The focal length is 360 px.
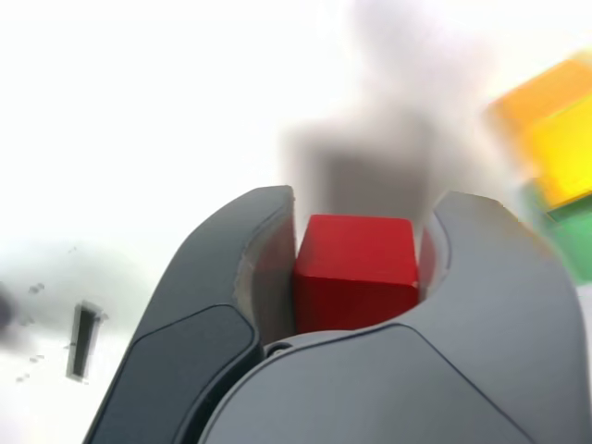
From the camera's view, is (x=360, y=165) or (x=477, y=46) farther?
(x=360, y=165)

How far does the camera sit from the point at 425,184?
7.90 inches

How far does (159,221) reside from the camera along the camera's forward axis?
25.5cm

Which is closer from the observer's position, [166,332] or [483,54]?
[166,332]

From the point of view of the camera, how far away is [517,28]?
153 millimetres

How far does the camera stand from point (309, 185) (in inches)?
8.48

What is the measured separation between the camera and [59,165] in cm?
24.5

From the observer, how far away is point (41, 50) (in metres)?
0.202

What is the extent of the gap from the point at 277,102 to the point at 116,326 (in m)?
0.270

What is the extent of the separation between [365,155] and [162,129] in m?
0.120

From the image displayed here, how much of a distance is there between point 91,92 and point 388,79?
0.169 meters

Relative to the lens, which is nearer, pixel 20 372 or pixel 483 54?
pixel 483 54

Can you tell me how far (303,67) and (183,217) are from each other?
5.10 inches

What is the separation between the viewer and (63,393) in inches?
17.47

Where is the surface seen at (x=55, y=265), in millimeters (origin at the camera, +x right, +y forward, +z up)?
(-203, 306, -36)

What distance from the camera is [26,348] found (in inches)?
15.66

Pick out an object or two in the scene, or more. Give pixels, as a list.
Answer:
- red cube (356, 267)

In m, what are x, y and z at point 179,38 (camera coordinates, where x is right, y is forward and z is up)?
(-0.058, 0.183, 0.094)
